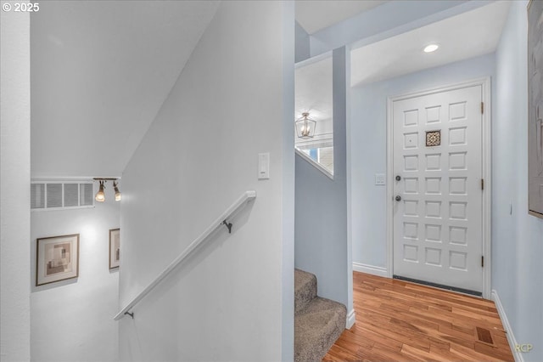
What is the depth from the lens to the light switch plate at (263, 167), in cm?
126.6
